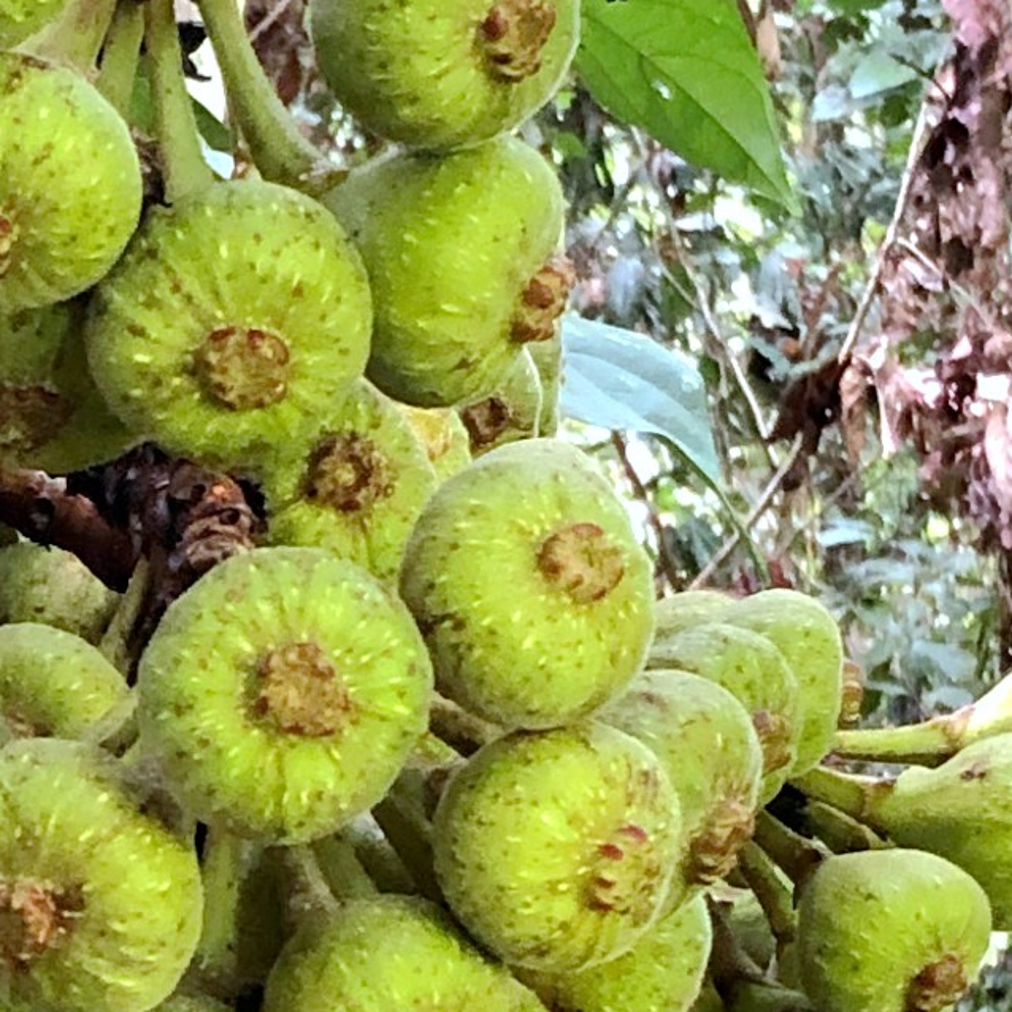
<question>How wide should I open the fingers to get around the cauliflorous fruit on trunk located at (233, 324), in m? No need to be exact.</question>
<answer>It measures about 0.04 meters.</answer>
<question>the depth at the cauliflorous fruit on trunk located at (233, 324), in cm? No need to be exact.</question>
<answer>The cauliflorous fruit on trunk located at (233, 324) sits about 47 centimeters away.</answer>
